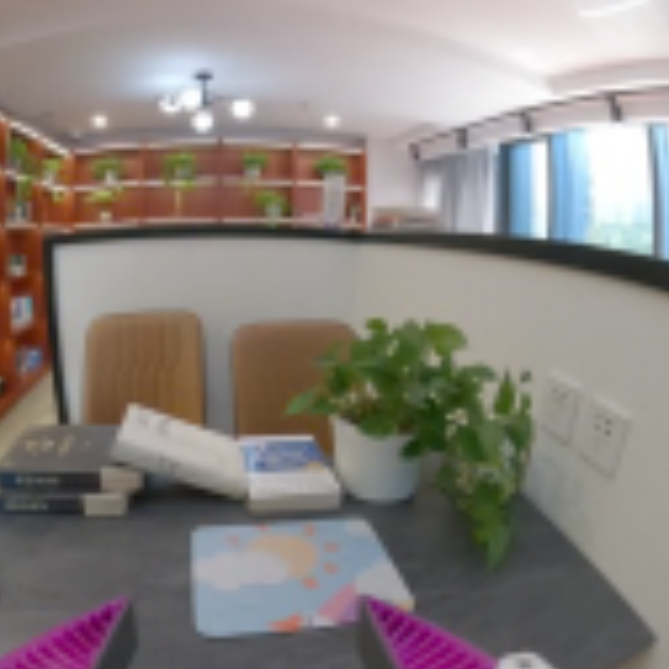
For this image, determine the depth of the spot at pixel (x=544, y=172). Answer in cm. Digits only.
323.2
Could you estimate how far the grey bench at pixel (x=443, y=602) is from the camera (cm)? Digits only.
47.9
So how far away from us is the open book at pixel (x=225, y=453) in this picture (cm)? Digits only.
72.0
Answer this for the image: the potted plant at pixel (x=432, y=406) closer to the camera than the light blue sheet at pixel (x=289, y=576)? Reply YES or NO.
NO
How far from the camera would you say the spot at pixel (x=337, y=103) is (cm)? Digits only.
354.6
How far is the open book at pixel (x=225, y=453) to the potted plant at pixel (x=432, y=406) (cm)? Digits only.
34.0
